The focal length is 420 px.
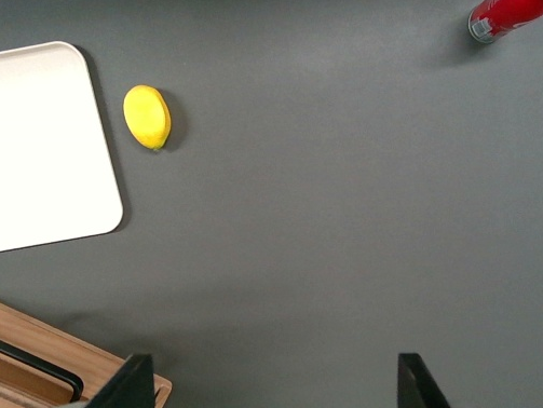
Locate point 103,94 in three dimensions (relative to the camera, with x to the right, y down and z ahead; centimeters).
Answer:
(-23.6, -15.4, 60.4)

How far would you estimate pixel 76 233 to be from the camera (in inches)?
24.95

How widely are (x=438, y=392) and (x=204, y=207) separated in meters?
0.535

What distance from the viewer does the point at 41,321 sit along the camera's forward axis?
661mm

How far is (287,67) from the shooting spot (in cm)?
58.6

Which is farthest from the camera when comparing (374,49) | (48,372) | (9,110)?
(9,110)

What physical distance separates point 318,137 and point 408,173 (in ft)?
0.462

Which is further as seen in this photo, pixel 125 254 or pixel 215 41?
pixel 125 254

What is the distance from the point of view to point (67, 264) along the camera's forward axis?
644 millimetres

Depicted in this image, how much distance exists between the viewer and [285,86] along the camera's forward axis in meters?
0.590

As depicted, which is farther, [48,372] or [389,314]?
[389,314]

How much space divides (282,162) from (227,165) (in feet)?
0.262

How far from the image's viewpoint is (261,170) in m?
0.608

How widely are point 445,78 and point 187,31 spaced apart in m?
0.365

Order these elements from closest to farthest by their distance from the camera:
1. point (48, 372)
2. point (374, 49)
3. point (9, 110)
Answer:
1. point (48, 372)
2. point (374, 49)
3. point (9, 110)

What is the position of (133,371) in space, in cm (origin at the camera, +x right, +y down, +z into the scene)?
(-4.2, 5.1, 12.7)

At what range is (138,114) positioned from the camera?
56.6 centimetres

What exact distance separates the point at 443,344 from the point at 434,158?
295mm

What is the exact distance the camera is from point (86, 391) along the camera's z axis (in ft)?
1.809

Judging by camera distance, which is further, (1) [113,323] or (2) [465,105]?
(1) [113,323]

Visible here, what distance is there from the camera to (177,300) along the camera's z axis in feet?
2.112

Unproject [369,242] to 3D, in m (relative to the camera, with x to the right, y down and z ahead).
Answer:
(0.148, 0.058, 0.615)

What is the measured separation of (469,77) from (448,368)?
44.8 cm
